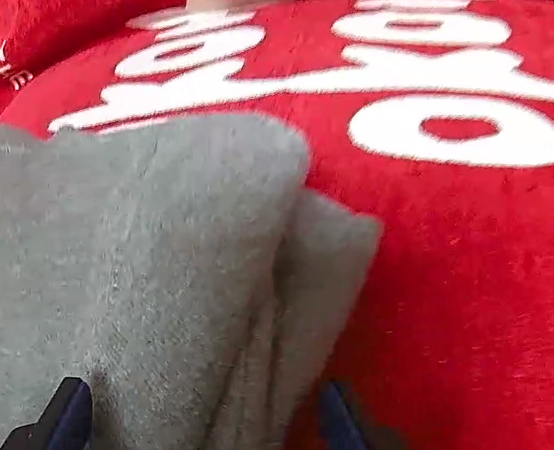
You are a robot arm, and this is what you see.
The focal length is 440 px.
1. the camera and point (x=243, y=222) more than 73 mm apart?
yes
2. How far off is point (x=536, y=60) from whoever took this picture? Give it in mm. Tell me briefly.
I'd say 255 mm.
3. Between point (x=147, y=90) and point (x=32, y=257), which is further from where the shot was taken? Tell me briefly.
It's point (x=147, y=90).
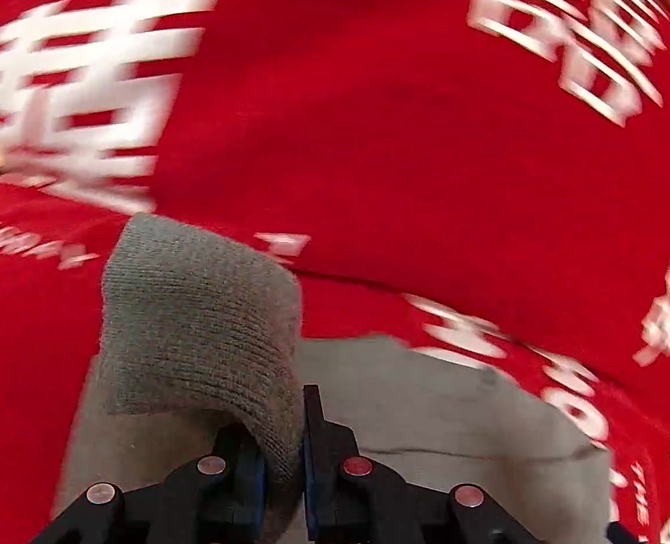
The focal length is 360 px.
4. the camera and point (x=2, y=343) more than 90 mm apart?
yes
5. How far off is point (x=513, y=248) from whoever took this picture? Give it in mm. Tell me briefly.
I'd say 324 mm.
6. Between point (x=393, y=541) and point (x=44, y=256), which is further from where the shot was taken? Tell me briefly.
It's point (x=44, y=256).
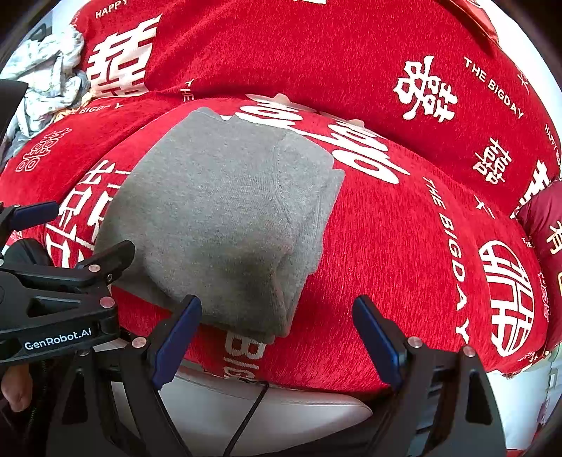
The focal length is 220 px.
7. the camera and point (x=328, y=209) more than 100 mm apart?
yes
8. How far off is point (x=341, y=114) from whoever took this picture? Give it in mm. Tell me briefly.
I'd say 445 mm.
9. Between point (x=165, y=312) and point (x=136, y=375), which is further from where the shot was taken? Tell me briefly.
It's point (x=165, y=312).
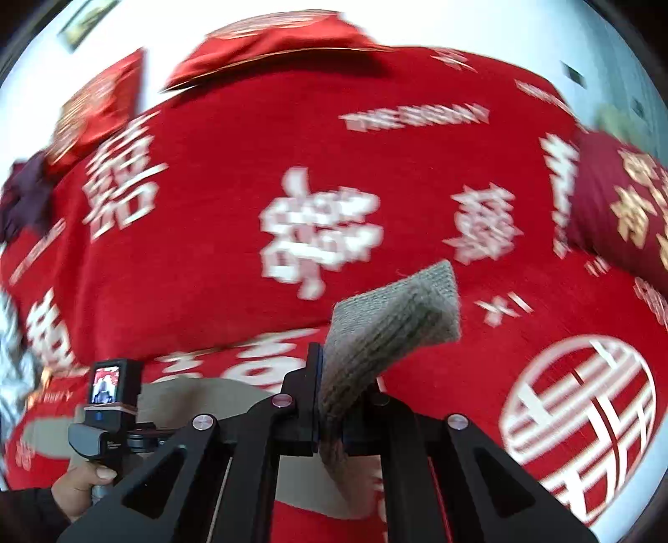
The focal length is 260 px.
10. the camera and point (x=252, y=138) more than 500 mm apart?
no
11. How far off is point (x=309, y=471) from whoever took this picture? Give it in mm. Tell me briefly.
I'd say 242 mm.
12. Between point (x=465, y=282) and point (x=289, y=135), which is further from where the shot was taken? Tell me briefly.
It's point (x=465, y=282).
